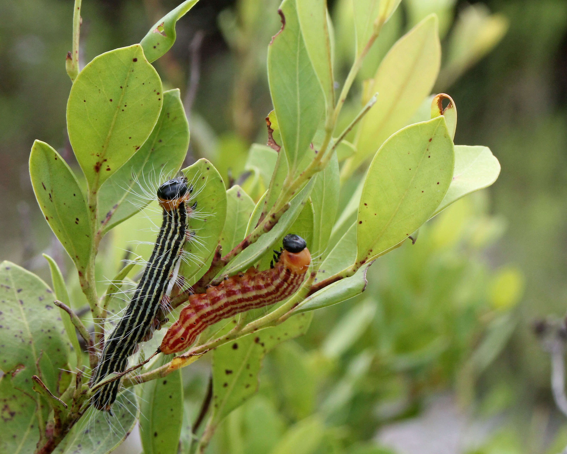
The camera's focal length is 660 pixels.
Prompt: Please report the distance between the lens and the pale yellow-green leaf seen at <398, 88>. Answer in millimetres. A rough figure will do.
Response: 129

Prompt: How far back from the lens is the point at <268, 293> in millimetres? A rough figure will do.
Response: 100

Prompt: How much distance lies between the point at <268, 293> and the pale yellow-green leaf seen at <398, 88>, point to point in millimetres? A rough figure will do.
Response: 53

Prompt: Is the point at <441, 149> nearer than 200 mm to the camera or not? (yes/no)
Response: yes

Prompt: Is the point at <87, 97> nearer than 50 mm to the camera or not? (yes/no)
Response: no

